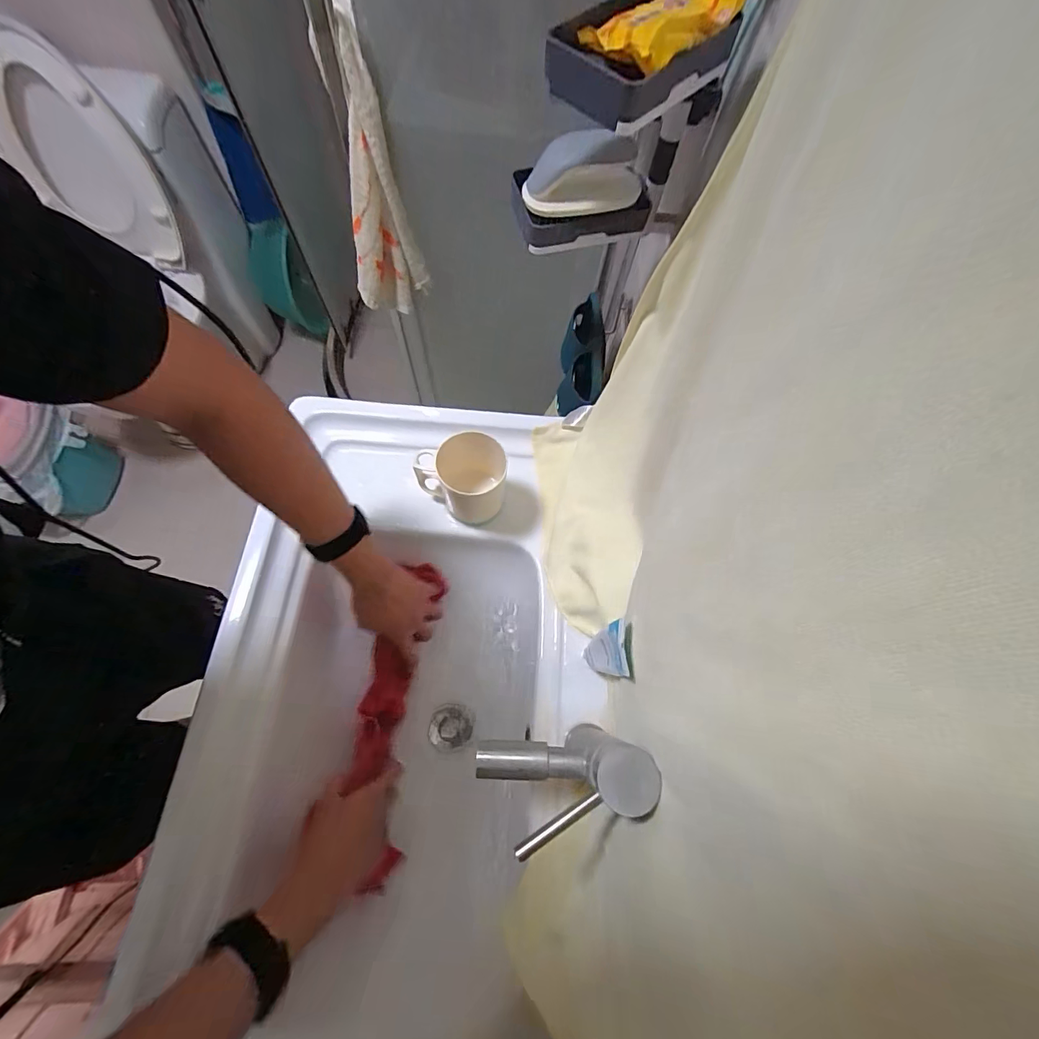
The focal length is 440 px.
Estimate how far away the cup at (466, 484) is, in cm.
53.7
